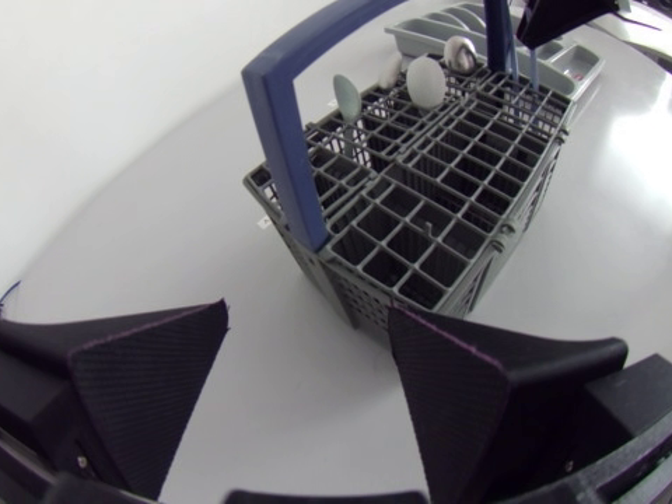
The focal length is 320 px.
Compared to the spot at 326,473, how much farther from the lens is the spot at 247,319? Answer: 8.6 cm
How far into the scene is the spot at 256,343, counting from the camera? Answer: 26.1 cm
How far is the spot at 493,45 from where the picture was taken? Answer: 19.3 cm
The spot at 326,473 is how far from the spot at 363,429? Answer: 4.4 cm
